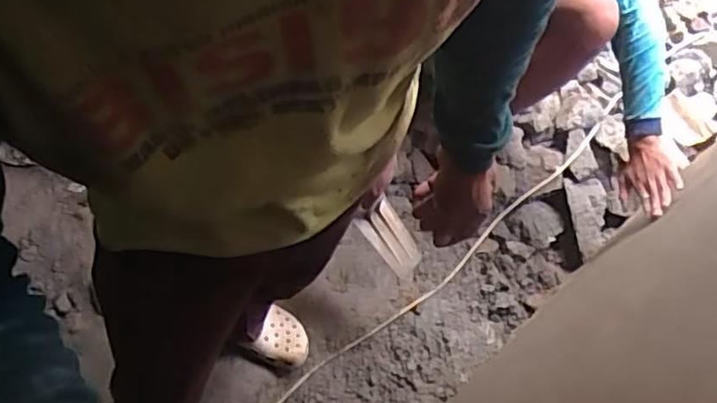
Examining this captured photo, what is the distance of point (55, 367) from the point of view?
1.021 feet

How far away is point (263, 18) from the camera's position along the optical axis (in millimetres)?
295

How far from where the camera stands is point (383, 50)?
1.177 feet

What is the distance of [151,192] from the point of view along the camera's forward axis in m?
0.390

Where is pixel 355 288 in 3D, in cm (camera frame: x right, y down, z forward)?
(-0.9, 20.3, 147.1)

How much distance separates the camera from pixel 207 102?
342mm

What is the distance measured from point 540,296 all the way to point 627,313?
0.715 meters

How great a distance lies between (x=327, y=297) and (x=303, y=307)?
69 mm

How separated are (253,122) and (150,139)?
0.069m

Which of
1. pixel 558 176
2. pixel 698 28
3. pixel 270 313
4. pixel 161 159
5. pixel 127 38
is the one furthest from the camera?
pixel 698 28

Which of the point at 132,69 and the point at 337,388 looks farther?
the point at 337,388

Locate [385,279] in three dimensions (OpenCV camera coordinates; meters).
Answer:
(0.062, 0.184, 1.500)

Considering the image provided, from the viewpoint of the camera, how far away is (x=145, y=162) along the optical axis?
1.177ft

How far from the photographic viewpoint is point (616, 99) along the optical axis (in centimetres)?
170.7

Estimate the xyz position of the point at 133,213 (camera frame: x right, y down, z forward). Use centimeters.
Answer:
(-15.3, 0.9, 40.8)

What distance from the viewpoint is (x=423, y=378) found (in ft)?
4.544

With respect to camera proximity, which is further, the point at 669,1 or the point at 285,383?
the point at 669,1

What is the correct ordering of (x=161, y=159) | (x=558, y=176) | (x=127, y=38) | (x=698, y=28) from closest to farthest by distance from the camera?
(x=127, y=38), (x=161, y=159), (x=558, y=176), (x=698, y=28)

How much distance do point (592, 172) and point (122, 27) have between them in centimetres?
153.7

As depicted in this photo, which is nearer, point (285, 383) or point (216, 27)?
point (216, 27)

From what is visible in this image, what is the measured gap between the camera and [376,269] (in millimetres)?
1508

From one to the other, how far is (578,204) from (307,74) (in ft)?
4.536

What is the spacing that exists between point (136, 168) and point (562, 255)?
1.384 m
